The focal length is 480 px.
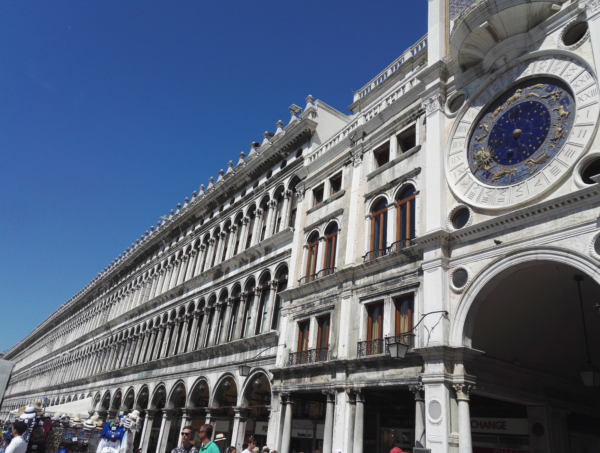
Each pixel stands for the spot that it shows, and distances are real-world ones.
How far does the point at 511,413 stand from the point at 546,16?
11.5m

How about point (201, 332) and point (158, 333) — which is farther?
point (158, 333)

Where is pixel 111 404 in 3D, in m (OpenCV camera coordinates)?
(-13.52, 12.76, 34.34)

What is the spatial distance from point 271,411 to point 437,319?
8.17 metres

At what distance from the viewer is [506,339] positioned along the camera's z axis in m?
13.7

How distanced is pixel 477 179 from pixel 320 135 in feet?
39.6

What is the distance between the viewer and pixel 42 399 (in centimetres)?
5500

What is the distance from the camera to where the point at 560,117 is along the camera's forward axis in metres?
12.0

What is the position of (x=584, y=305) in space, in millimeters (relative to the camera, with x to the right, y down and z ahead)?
(8026, 2231, 13492)

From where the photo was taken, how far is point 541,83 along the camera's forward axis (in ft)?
42.4

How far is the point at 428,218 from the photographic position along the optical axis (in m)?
14.2

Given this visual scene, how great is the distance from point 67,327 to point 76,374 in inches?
679

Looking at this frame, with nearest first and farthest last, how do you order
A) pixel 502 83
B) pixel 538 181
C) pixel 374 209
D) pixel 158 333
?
pixel 538 181
pixel 502 83
pixel 374 209
pixel 158 333

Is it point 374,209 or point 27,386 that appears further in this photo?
point 27,386

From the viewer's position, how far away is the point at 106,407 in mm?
35812

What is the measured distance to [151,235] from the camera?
42938 millimetres

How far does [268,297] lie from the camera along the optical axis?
75.0ft

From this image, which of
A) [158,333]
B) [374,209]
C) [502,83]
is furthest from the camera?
[158,333]

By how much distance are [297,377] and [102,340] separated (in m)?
32.5

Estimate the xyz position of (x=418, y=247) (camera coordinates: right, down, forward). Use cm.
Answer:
(351, 61, 1420)

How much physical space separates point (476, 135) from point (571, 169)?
3.54 m

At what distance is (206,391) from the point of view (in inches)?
998

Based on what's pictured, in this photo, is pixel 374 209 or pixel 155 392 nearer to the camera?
pixel 374 209
